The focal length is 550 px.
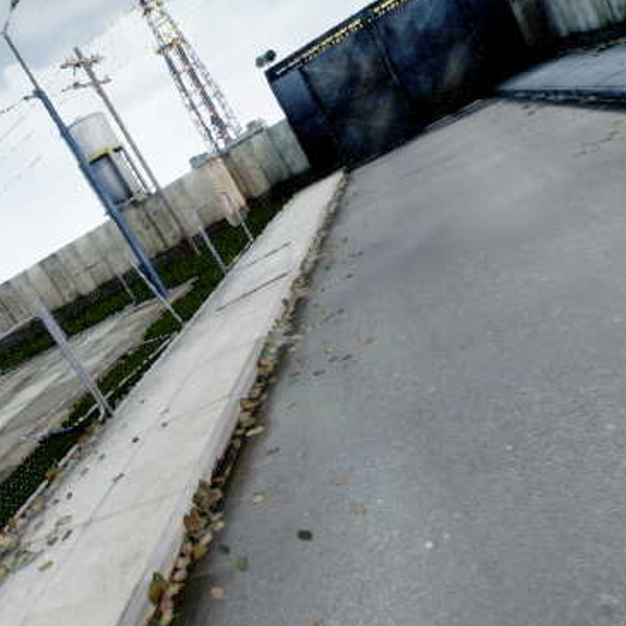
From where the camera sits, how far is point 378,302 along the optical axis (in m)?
8.49

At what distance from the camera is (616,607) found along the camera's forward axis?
2955mm

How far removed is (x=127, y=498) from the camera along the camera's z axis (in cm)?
611

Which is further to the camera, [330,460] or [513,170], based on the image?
[513,170]

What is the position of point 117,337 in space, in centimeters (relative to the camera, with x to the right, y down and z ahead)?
(-604, 72, 1630)

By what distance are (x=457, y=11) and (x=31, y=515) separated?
26.9 meters

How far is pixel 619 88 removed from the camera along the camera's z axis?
12556mm

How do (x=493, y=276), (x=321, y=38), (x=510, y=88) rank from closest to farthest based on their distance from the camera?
(x=493, y=276) → (x=510, y=88) → (x=321, y=38)

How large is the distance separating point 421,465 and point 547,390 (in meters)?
1.20

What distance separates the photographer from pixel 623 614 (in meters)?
2.91

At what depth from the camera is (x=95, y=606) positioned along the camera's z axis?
458 centimetres

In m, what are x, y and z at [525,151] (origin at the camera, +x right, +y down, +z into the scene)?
(4.60, -3.57, 12.52)

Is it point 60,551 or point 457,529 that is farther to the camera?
point 60,551

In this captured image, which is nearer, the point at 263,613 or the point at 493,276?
the point at 263,613

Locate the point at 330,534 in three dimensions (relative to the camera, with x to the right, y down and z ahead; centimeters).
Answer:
(11, 171, 437)

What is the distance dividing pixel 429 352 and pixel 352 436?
1427 millimetres

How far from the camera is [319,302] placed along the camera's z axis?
9946 millimetres

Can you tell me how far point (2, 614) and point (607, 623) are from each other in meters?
5.16

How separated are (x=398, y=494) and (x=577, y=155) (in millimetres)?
8320

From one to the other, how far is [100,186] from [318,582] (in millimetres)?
16205

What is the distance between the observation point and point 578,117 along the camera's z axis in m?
12.9

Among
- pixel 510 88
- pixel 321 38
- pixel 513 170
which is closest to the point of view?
pixel 513 170

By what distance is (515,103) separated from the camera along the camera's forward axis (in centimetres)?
1963
